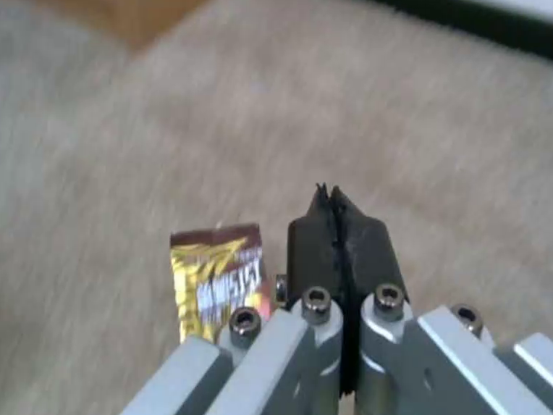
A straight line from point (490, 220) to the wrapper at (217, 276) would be 30.0 centimeters long.
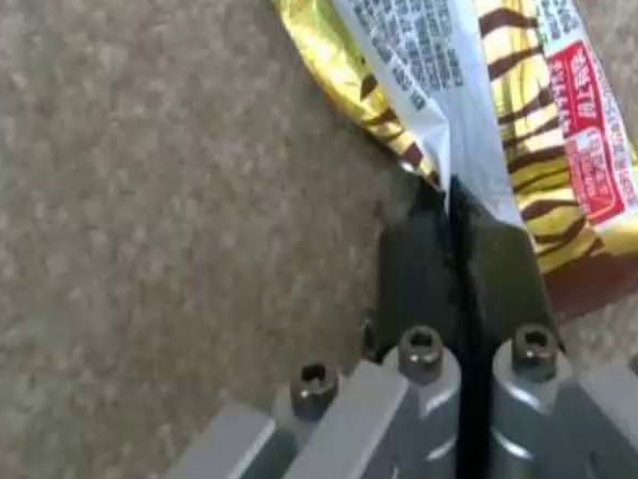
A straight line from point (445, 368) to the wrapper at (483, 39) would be 5.4 centimeters long.
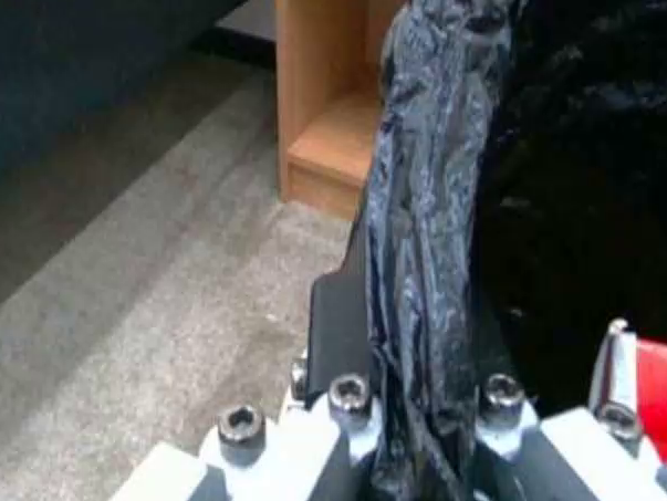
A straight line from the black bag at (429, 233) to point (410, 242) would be 0.4 centimeters long.
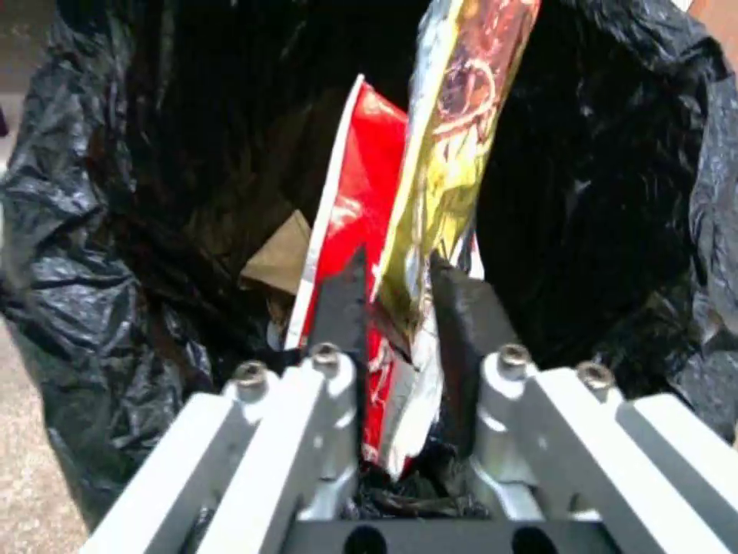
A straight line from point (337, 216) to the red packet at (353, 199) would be 1.0 centimeters long.
